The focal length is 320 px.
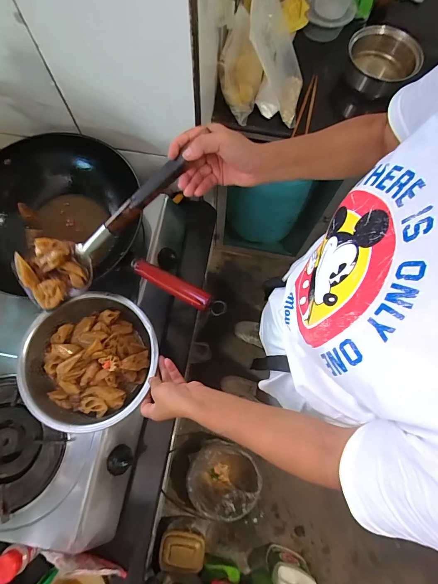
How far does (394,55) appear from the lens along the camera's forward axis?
71.9 cm

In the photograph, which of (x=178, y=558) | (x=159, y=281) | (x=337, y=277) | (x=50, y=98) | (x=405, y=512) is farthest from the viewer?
(x=178, y=558)

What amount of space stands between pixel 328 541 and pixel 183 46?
5.216 ft

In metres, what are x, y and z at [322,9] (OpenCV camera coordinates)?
(0.232, -0.630, 0.721)

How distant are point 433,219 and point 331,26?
0.769 metres

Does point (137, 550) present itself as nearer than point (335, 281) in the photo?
No

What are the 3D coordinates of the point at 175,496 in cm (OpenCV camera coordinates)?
(-16.4, 77.5, 122.6)

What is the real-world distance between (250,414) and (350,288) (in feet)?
0.757

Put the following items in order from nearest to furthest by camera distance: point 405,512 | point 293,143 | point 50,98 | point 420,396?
point 420,396, point 405,512, point 293,143, point 50,98

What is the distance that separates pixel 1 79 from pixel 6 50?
0.211 ft

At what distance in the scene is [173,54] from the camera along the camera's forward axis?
72.2 cm

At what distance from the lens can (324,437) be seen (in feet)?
1.284

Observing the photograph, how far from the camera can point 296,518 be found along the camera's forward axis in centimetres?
118.1

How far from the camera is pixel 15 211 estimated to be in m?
0.657

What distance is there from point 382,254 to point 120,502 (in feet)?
2.188

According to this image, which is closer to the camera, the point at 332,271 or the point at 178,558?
the point at 332,271

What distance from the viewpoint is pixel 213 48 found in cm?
66.5

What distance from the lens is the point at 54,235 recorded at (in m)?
0.693

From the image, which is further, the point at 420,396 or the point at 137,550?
the point at 137,550

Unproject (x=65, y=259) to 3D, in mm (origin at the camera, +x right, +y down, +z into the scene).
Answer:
(-234, -50, 492)

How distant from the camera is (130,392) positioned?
1.990ft

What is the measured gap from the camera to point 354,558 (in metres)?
1.147

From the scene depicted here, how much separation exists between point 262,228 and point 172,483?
3.448ft
